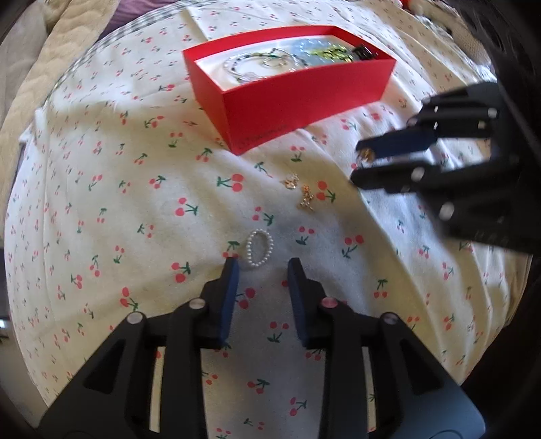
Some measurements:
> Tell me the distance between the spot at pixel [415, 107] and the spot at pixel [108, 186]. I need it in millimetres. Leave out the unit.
311
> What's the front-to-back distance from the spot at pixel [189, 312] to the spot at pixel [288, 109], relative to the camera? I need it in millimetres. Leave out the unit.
63
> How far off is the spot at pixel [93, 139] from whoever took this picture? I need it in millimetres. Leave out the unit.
157
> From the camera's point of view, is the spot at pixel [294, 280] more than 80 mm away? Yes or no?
Yes.
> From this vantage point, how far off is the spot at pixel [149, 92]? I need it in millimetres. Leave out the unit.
175
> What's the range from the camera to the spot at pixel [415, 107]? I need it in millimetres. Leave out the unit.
159
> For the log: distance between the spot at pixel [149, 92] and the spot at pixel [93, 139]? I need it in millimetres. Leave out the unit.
80
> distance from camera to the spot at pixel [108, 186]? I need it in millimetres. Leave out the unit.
139
